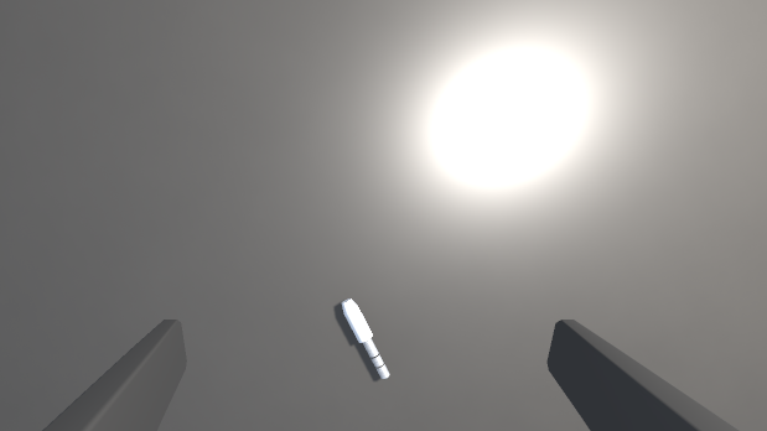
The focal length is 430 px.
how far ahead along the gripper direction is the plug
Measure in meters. Projected onto the approach axis, the distance from the fingertips to the plug comes to 0.133 meters.
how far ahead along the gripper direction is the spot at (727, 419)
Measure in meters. Projected onto the approach axis, the distance from the fingertips to the spot at (727, 419) comes to 0.149 meters.
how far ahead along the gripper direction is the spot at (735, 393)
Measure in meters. Projected onto the approach axis, the distance from the fingertips to the spot at (735, 393) comes to 0.155 meters.
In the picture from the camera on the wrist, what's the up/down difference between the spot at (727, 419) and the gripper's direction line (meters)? In the tool frame, the up-or-down offset from the tool line to the spot at (727, 419) is 0.156 meters down.
